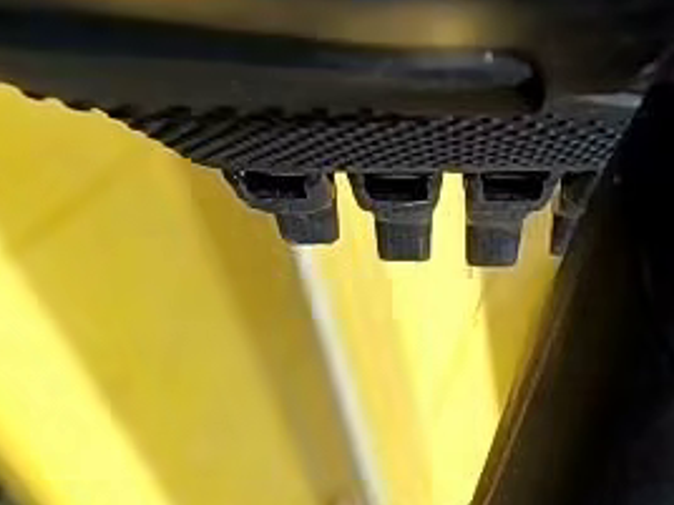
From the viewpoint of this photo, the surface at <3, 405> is 63.6 centimetres away.
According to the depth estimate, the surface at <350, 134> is 9.1 centimetres from the camera.
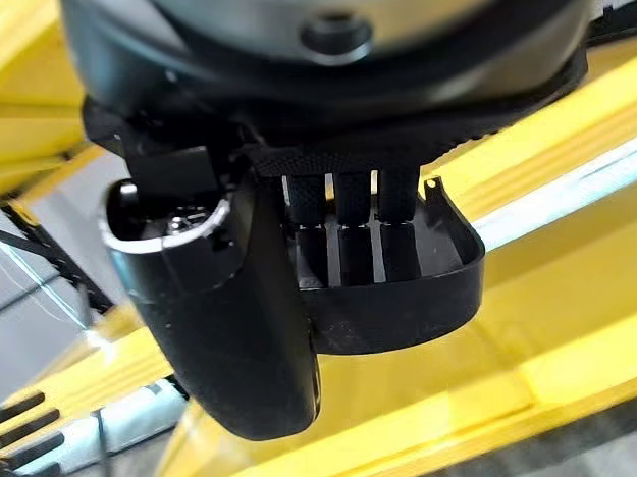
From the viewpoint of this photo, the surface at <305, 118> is 6.0 centimetres away.
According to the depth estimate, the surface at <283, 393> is 7.4 centimetres from the camera.
